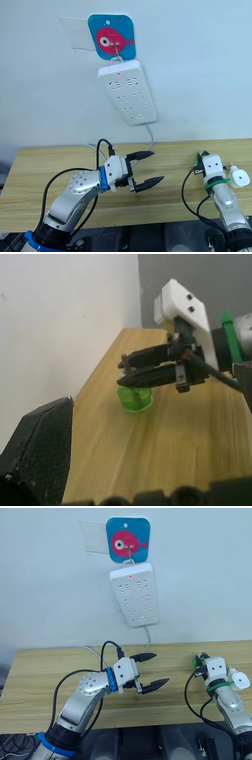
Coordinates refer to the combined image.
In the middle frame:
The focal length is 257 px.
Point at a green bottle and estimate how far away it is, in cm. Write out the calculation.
Location: (135, 398)
Endpoints: (120, 399), (152, 399)
Span in pixels = 152 - 120 = 32 px
Actual span: about 4.3 cm
Distance from the camera = focal length * actual span / span in pixels = 257 * 4.3 / 32 = 34.5 cm
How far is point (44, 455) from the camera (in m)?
0.076
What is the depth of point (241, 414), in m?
0.332
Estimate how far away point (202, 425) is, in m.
0.319
